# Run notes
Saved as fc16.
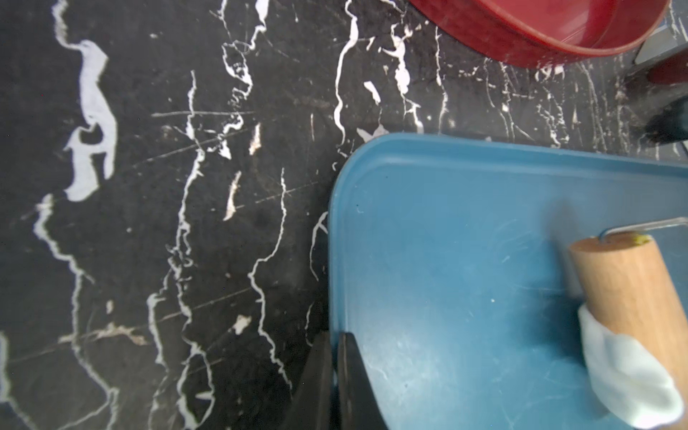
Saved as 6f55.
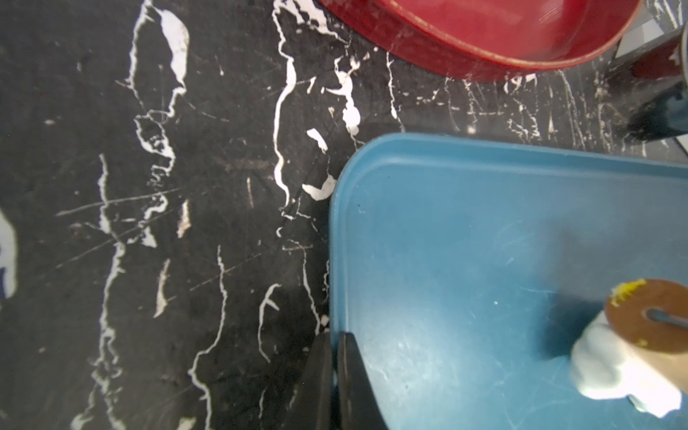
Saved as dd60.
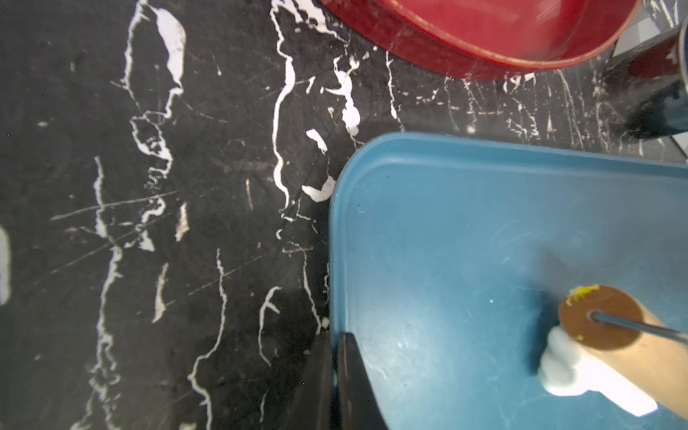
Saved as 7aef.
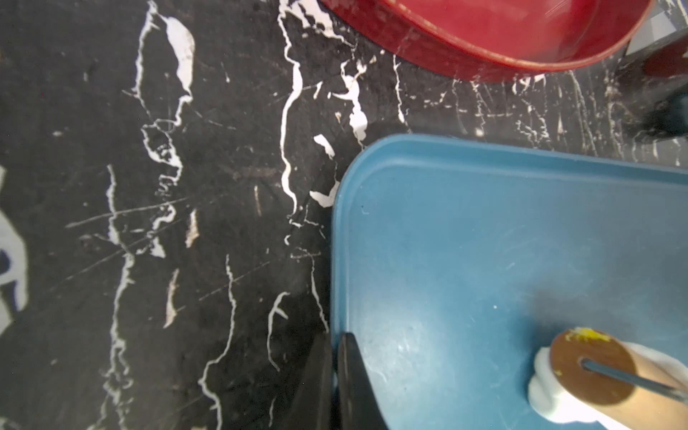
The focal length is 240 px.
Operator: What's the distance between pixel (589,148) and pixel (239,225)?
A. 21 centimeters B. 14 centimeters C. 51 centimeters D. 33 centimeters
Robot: A
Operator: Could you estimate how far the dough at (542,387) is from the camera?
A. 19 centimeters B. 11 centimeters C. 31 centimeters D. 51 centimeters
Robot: B
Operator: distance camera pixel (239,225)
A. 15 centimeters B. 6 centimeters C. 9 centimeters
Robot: C
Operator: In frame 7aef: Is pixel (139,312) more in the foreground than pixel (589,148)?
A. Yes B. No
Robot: A
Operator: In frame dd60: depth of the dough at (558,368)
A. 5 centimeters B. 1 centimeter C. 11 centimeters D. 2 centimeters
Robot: C
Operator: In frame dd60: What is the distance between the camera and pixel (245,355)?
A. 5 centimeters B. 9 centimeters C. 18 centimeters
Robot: B
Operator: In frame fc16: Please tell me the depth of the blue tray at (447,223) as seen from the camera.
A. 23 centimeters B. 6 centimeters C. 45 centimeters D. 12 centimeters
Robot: D
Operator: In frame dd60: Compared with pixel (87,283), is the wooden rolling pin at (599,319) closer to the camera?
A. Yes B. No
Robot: B
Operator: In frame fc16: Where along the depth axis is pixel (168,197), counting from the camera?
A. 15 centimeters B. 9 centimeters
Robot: B
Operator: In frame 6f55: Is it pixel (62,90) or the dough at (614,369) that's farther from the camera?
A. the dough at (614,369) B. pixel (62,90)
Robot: A
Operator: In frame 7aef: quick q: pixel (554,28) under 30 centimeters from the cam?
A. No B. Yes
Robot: B
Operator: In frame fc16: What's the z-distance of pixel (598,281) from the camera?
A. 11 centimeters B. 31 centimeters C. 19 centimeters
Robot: A
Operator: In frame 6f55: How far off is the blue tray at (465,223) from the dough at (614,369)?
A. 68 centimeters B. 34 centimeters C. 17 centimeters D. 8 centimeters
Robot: D
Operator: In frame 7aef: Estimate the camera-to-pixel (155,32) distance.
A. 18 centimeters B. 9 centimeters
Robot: B
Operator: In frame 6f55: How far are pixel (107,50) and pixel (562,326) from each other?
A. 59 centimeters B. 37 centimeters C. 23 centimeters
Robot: C
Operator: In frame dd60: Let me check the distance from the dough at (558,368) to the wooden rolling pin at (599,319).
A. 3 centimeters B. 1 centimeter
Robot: A
